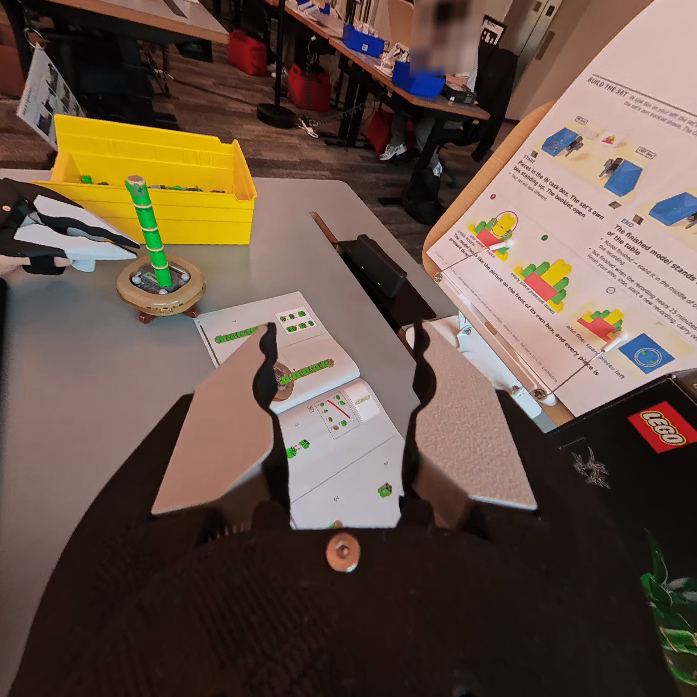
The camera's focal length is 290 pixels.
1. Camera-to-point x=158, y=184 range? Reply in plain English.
As far as I can tell, point x=158, y=184 is 58.7 cm from the camera.
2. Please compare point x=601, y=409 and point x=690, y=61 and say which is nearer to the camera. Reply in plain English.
Looking at point x=601, y=409 and point x=690, y=61, the camera sits closer to point x=601, y=409.
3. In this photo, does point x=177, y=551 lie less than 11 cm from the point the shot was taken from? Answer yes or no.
yes
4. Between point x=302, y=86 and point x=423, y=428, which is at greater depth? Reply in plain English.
In terms of distance to the camera, between point x=302, y=86 and point x=423, y=428 the larger belongs to point x=302, y=86.
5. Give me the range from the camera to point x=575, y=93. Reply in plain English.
The camera depth at point x=575, y=93 is 30.6 cm.
